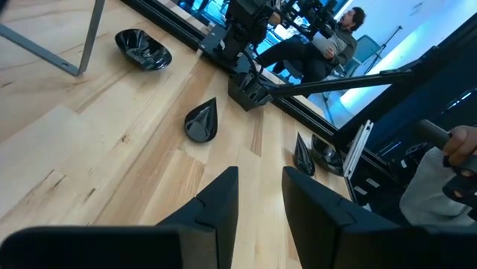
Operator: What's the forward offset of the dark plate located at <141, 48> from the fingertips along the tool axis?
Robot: 30.8 cm
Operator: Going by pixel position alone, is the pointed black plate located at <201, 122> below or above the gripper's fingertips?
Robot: above
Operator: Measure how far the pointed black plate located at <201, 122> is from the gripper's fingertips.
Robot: 25.2 cm
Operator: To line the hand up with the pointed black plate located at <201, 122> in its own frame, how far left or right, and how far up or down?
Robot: left: 6.7 cm / down: 4.5 cm
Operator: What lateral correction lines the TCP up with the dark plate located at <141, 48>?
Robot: left: 16.7 cm
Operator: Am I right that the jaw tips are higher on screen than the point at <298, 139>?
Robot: no
